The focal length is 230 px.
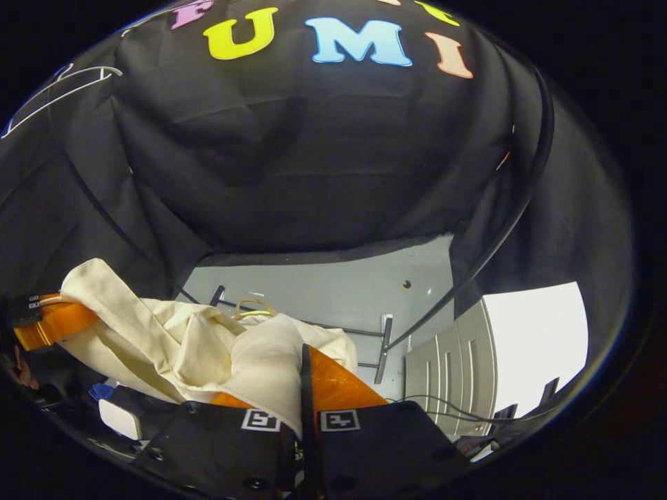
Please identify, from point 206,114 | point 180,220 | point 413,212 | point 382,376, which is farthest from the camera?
point 413,212

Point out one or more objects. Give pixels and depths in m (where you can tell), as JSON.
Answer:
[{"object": "white cabinet", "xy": [506, 347]}, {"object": "grey floor", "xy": [332, 292], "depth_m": 1.106}, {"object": "garment", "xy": [179, 344]}]

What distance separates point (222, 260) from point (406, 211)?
110.6 cm

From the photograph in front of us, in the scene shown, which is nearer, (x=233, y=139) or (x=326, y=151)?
(x=233, y=139)

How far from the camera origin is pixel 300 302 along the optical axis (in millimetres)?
1060

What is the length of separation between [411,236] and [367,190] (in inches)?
19.50

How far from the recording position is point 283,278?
1.168 metres

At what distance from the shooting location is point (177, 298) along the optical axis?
102.1 cm

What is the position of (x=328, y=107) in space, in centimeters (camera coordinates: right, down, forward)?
(0.9, -60.5, 67.7)

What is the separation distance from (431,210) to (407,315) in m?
0.652

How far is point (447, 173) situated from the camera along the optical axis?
955 mm

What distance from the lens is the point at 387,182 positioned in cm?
99.2

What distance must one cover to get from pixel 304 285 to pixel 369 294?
34.0 cm

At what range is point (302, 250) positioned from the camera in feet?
4.220

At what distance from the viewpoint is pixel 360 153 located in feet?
2.819

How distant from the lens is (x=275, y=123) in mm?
704

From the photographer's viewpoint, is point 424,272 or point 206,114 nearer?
point 206,114

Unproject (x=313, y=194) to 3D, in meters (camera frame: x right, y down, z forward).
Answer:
(-0.087, -0.292, 1.005)
